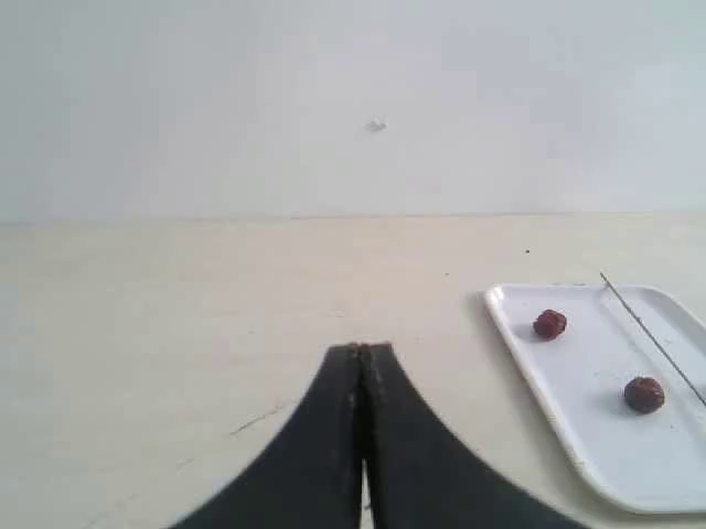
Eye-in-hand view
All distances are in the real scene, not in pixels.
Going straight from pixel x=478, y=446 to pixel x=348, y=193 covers 39.3 centimeters.
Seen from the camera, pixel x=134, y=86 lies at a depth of 59.8 centimeters.
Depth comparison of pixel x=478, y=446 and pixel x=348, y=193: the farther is pixel x=348, y=193.
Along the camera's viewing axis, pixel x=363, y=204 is 71.1 centimeters out.
